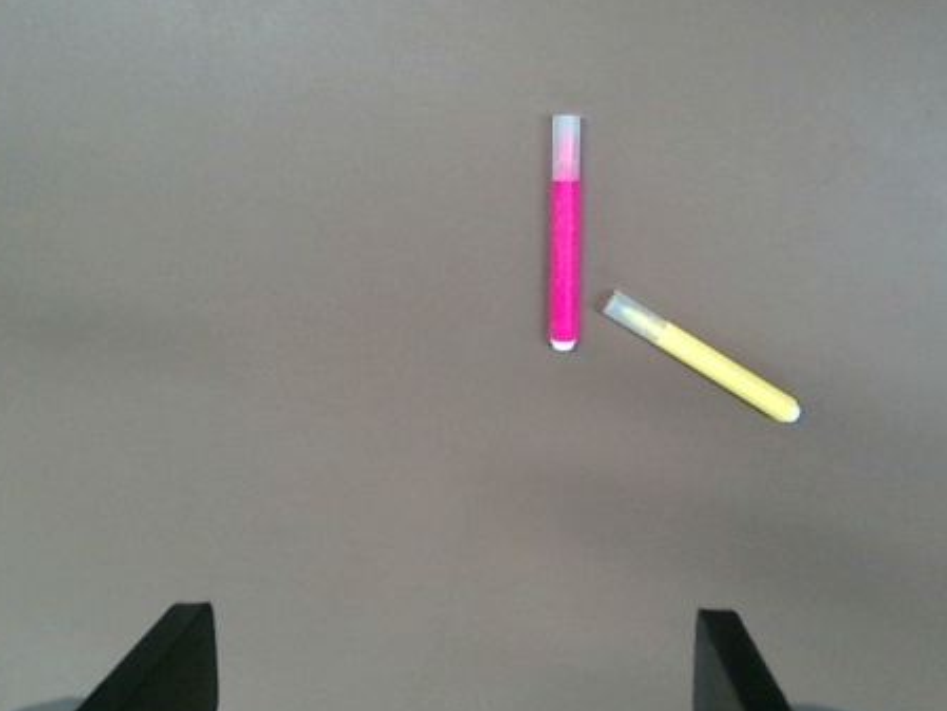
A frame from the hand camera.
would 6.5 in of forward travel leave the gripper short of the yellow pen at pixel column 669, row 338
yes
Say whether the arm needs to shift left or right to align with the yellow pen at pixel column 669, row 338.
right
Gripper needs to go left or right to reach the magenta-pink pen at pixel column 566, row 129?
right
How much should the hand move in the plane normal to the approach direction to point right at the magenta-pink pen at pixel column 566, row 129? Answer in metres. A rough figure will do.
right: 0.04; up: 0.14
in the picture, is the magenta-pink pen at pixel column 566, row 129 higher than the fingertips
yes
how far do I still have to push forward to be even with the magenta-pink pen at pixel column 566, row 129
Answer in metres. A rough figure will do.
0.30
